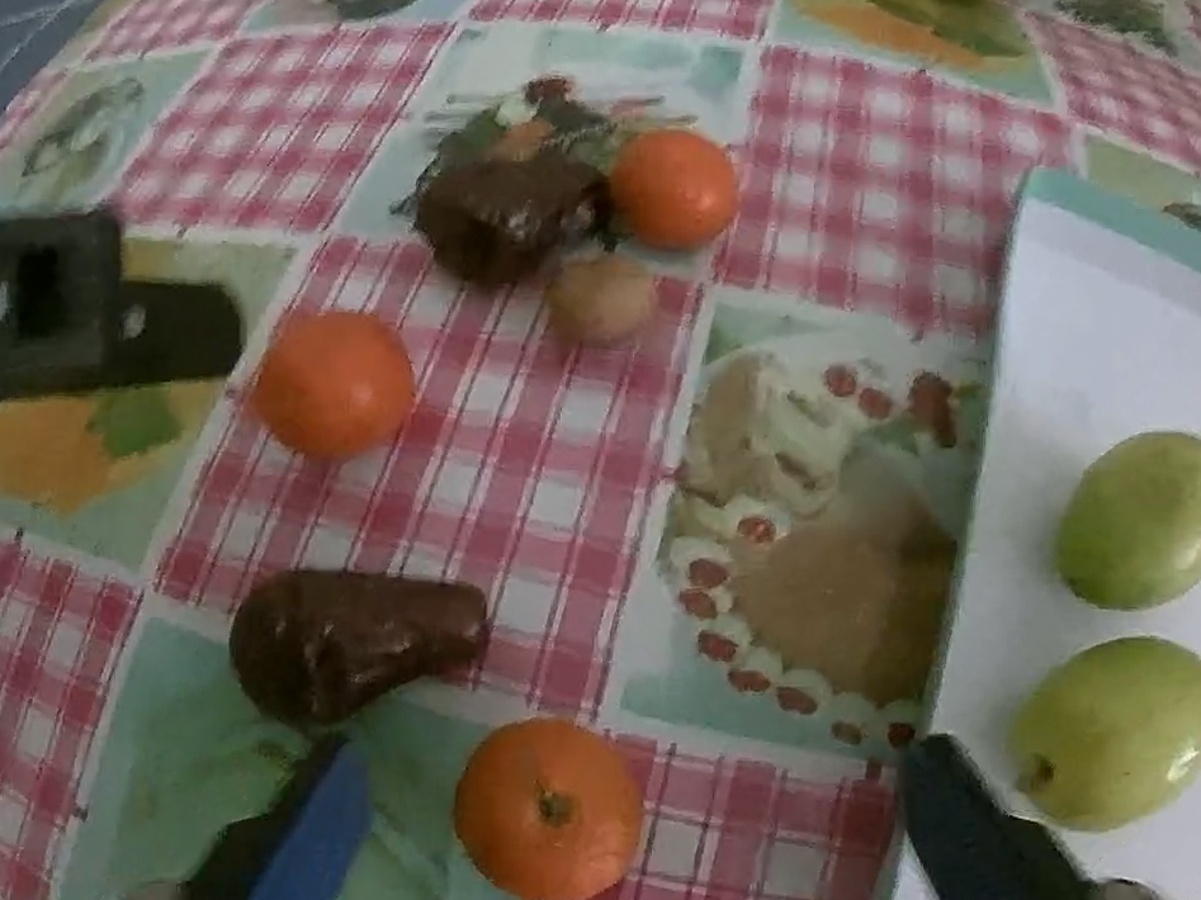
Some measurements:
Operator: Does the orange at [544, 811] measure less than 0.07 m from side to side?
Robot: Yes
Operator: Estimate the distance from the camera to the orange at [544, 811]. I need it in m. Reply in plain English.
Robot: In this image, the depth of the orange at [544, 811] is roughly 0.132 m.
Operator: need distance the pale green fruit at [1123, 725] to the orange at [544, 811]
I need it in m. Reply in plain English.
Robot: The Euclidean distance from the pale green fruit at [1123, 725] to the orange at [544, 811] measures 0.110 m.
